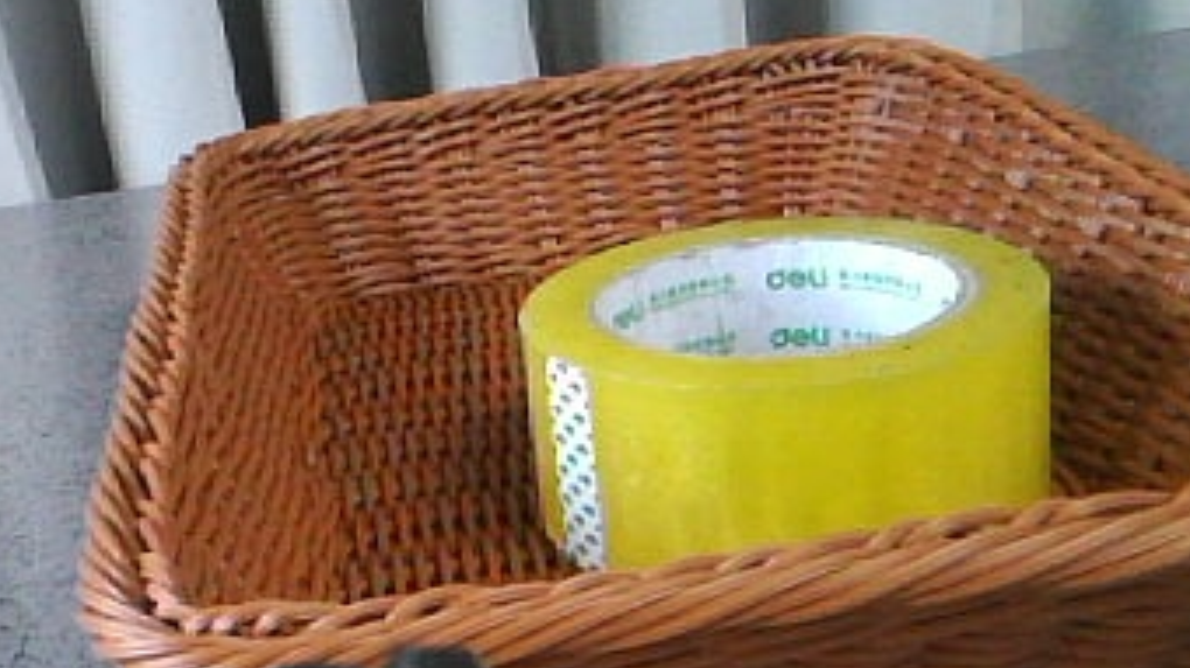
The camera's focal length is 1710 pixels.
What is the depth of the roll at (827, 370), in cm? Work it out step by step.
Actual span ≈ 10.4 cm
Opposite edges: (534, 419), (1048, 334)
Span in the image = √((1048 - 534)² + (419 - 334)²) = 521 px
Depth = focal length × actual span / span in the image = 1710 × 10.4 / 521 = 34.1 cm
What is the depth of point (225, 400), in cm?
38.3
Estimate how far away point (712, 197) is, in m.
0.549
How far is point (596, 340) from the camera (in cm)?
35.6
